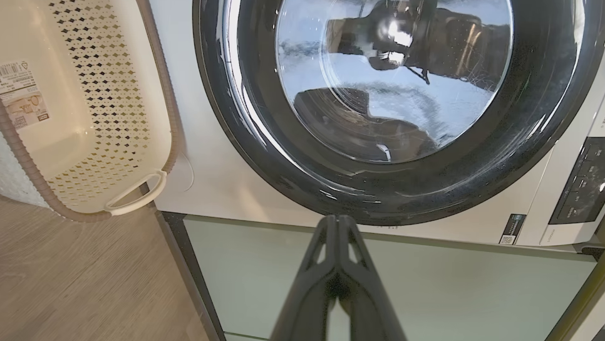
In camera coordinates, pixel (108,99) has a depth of 0.502 m.
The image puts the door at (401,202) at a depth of 0.444 m.
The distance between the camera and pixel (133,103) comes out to 0.501 m.
